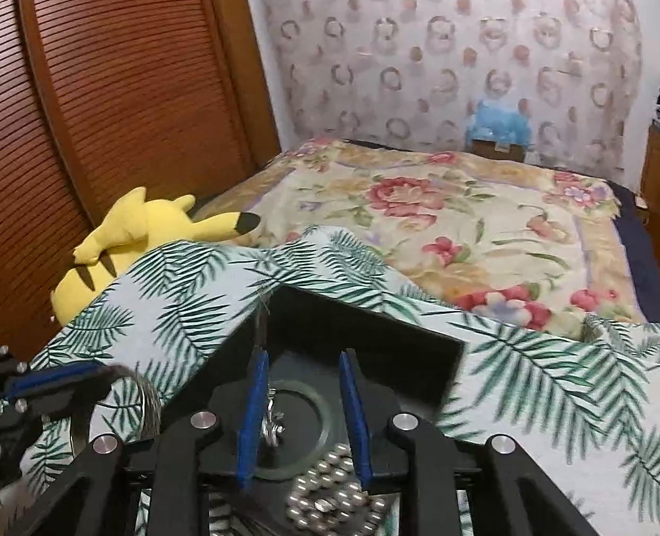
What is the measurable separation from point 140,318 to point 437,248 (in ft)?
2.17

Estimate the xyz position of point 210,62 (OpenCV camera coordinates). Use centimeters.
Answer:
(-43.4, -78.9, 99.8)

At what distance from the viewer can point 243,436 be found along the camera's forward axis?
7.2 centimetres

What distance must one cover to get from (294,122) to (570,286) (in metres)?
2.06

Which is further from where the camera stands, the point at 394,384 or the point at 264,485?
the point at 394,384

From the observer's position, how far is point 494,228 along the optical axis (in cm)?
80.6

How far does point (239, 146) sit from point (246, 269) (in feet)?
3.58

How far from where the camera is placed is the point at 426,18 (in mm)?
1349

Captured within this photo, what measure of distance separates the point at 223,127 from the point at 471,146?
1.26m

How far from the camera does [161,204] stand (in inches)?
26.34

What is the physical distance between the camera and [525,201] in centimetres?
89.4

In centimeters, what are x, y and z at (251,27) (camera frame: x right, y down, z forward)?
(-48.1, -161.6, 170.1)

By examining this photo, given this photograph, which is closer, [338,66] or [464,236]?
[464,236]

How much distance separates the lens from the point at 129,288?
1.112ft

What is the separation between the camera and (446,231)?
81.9cm

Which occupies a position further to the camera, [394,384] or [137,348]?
[137,348]

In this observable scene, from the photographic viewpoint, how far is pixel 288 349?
233mm
